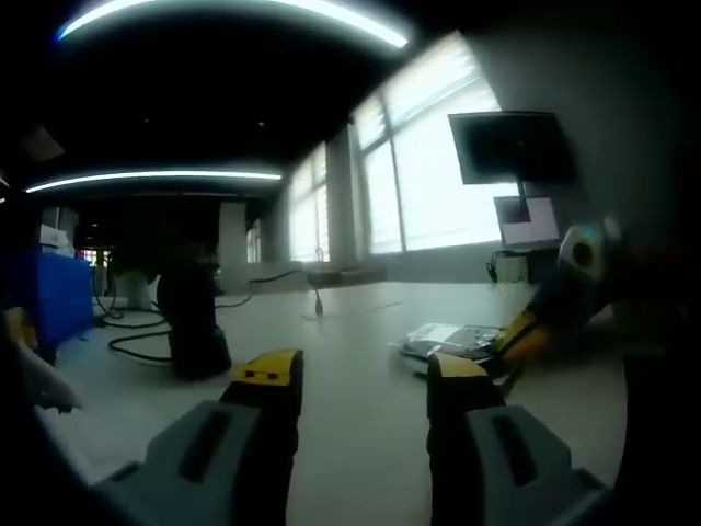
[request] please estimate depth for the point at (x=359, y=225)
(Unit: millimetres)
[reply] 2706 millimetres.
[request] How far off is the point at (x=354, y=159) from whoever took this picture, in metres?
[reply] 2.701 metres.
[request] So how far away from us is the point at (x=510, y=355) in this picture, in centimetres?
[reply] 20.4 centimetres.
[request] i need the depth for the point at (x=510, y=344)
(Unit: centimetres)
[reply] 20.8 centimetres.
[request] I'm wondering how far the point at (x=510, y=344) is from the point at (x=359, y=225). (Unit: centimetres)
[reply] 255.5 centimetres.
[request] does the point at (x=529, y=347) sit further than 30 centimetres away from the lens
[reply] No.
